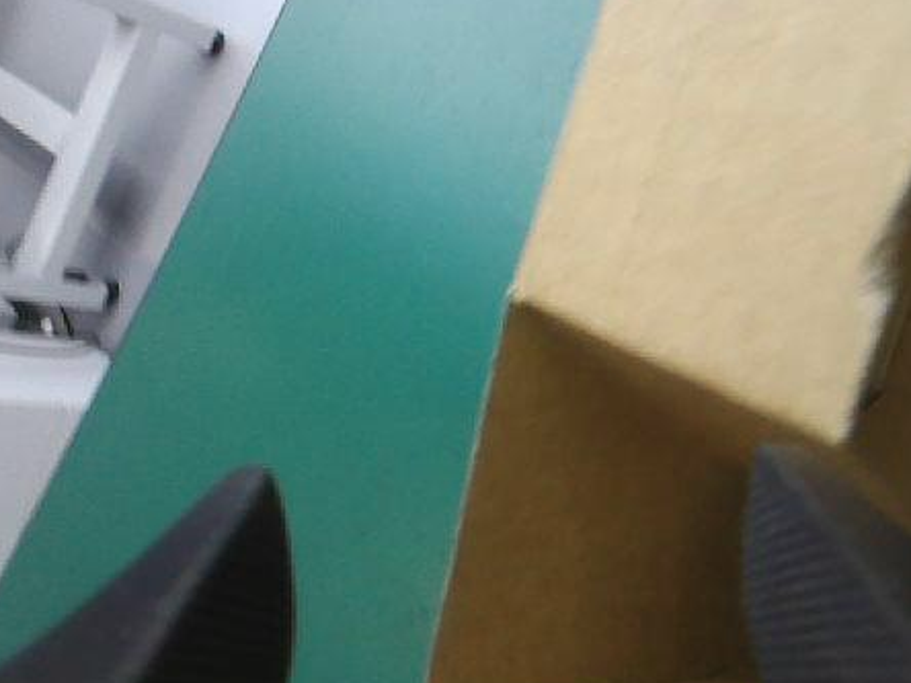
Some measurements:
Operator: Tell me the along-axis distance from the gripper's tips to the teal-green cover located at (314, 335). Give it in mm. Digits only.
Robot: 380
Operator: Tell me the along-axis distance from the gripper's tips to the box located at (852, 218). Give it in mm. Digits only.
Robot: 112
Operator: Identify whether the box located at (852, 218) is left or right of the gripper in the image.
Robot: right
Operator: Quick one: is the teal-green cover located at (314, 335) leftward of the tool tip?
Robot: Yes.
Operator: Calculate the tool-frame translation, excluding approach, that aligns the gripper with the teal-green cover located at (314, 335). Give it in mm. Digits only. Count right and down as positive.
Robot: [-95, 149]
